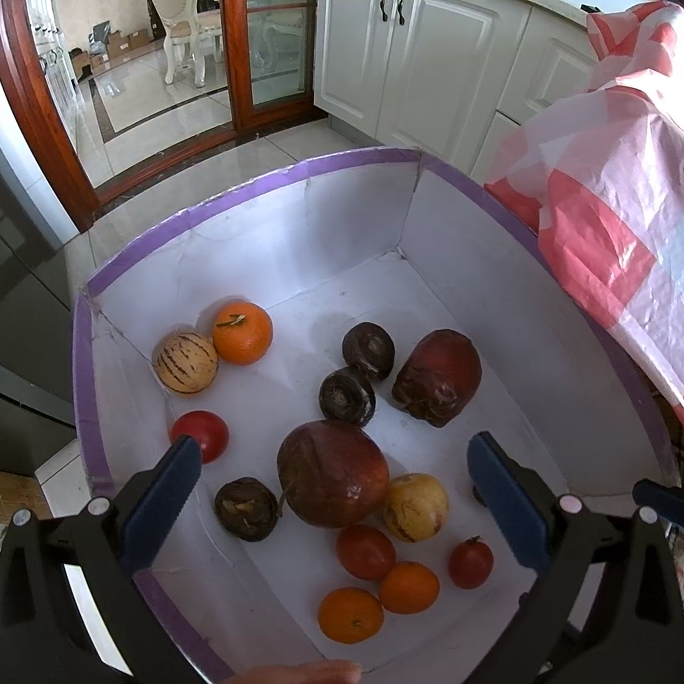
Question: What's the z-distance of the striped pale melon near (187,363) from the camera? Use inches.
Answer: ~7.6 in.

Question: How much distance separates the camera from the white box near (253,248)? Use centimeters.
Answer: ~20.3 cm.

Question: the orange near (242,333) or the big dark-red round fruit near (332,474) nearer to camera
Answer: The big dark-red round fruit.

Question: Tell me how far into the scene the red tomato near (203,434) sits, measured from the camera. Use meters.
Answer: ~0.184 m.

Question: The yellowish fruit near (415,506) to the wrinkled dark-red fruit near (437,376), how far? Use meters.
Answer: ~0.079 m.

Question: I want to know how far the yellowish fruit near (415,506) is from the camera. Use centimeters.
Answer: ~16.4 cm.

